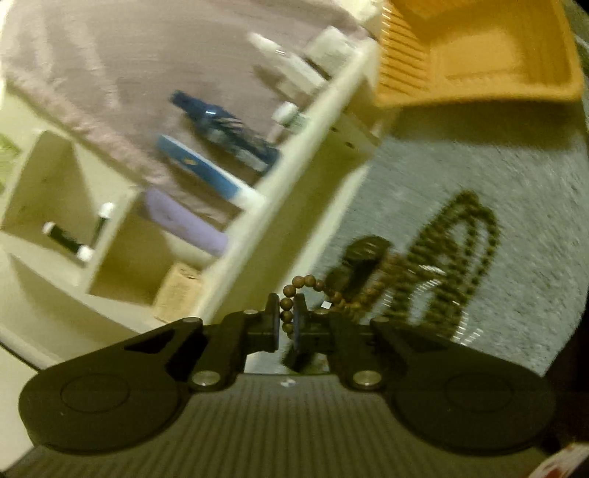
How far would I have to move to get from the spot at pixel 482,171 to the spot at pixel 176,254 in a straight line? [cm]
approximately 35.9 centimeters

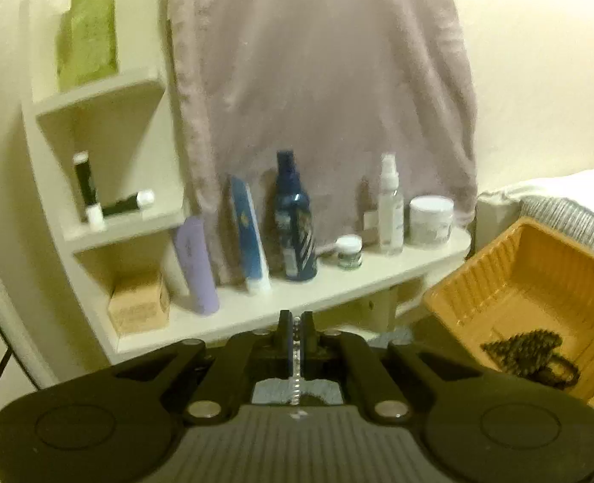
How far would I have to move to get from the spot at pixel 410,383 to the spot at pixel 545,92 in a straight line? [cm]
approximately 83.8 centimeters

